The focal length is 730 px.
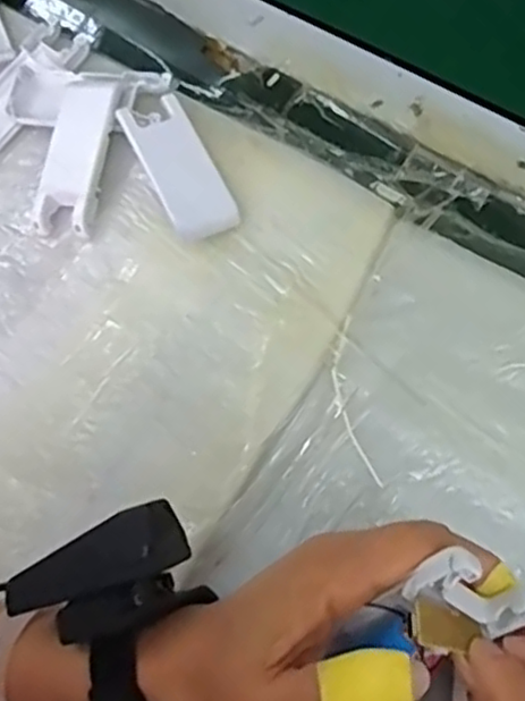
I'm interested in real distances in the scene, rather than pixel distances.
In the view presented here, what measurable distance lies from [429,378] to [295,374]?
0.074m

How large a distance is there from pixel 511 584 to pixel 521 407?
14.0 centimetres

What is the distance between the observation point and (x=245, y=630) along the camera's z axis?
271mm

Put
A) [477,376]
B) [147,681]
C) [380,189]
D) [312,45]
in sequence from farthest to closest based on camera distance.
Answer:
[312,45]
[380,189]
[477,376]
[147,681]

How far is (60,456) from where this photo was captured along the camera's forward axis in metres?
0.416

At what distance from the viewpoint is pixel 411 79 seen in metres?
0.453

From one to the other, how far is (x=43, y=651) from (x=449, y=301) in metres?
0.262

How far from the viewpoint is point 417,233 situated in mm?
414

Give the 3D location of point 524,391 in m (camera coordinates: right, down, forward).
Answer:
(0.141, 0.022, 0.380)

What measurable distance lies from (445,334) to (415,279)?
0.036 m

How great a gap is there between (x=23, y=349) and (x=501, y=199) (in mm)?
295

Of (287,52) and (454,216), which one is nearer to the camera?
(454,216)

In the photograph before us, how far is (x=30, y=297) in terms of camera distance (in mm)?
457

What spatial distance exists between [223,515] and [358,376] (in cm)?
10.4

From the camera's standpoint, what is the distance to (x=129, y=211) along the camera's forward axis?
45.1 cm

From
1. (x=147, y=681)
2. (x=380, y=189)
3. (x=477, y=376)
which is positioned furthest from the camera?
(x=380, y=189)

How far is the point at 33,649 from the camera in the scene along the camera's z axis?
32.5cm

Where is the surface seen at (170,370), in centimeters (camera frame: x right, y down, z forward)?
(-5.1, 1.1, 42.1)

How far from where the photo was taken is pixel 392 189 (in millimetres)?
429

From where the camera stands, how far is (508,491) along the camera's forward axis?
1.213ft

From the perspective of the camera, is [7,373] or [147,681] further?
[7,373]

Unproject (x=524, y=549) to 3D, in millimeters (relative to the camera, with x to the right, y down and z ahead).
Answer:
(131, 100, 357)

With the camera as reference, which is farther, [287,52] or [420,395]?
[287,52]
